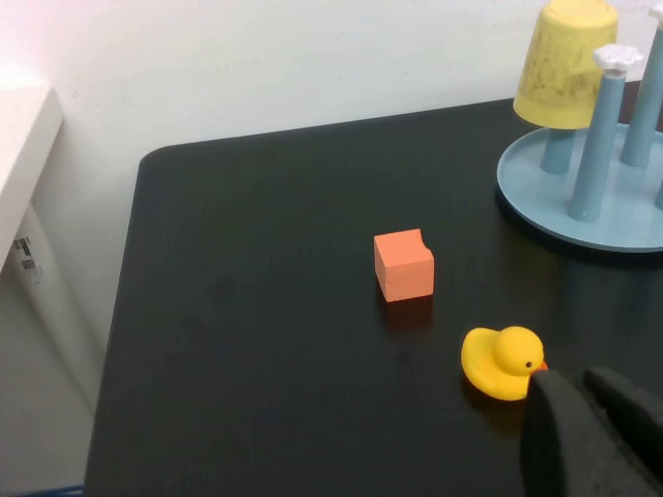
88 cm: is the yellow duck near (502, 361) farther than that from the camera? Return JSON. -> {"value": false}
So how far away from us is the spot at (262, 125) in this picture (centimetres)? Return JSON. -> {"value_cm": 66.3}
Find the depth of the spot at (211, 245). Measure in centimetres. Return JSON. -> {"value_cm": 52.4}
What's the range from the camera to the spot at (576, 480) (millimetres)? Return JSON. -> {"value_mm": 79}
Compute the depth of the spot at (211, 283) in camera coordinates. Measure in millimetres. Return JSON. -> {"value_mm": 489}
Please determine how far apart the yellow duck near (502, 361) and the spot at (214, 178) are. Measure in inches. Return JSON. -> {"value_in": 13.3}
